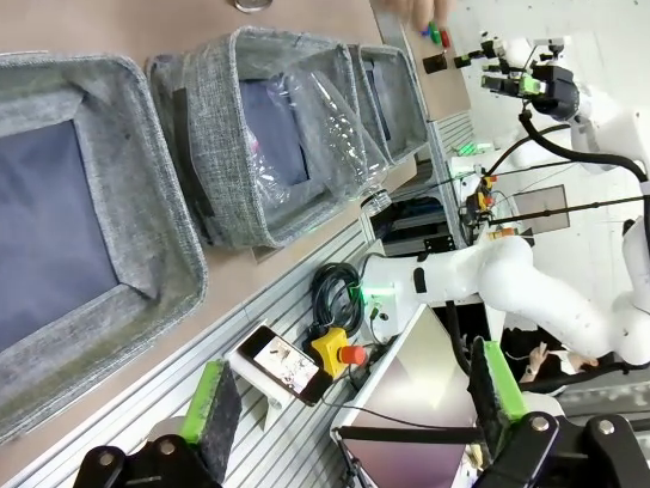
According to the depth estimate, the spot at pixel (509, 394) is 105 millimetres from the camera.
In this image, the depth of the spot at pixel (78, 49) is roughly 340 millimetres.
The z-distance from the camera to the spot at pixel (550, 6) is 2438 millimetres.
